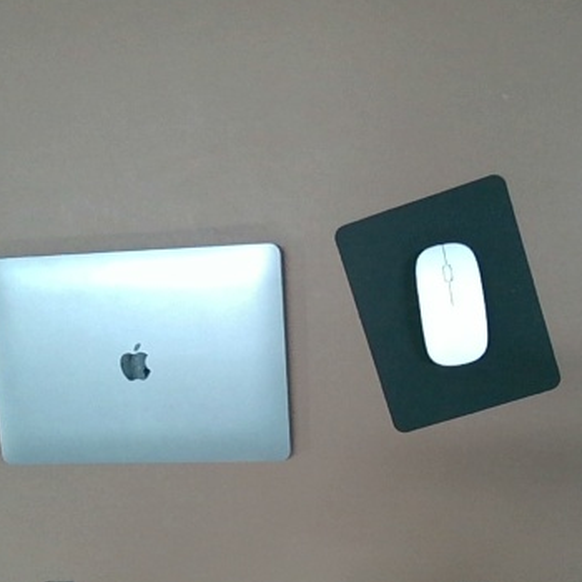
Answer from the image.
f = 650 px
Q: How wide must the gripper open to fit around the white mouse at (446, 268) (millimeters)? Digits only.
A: 58
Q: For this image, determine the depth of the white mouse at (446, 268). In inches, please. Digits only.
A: 22.7
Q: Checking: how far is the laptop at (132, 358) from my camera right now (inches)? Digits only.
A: 25.2
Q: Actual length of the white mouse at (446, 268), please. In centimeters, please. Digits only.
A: 11.0
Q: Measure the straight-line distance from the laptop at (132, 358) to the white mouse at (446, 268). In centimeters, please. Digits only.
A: 31.5
